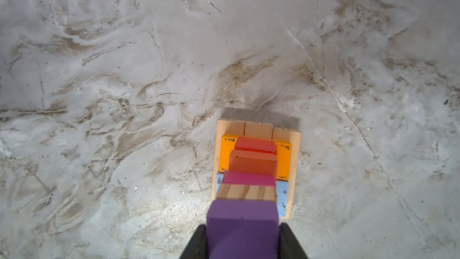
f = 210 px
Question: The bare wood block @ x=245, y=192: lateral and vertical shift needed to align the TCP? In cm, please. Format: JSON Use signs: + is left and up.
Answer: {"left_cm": -0.2, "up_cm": 0.8}

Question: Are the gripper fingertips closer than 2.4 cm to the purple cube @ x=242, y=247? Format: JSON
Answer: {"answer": true}

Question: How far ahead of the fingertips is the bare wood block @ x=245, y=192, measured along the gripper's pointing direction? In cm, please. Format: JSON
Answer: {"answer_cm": 1.6}

